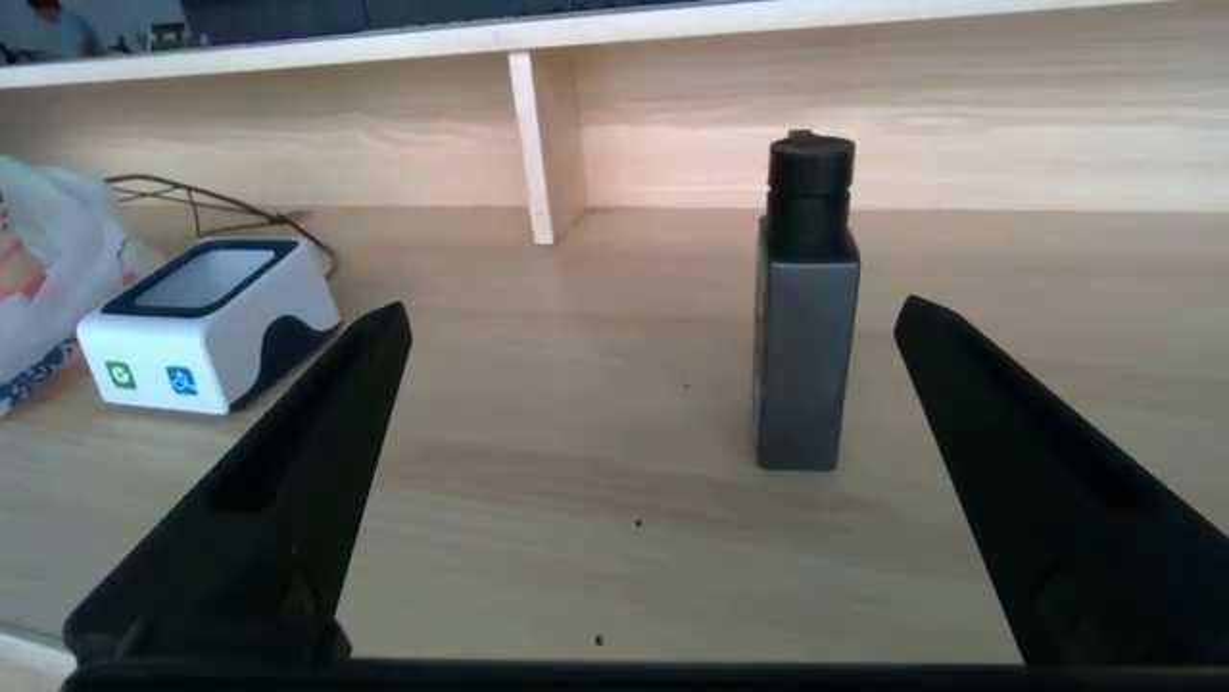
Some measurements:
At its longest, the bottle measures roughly 14cm.
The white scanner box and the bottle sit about 32cm from each other.
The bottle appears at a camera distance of 24cm.
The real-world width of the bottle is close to 4cm.
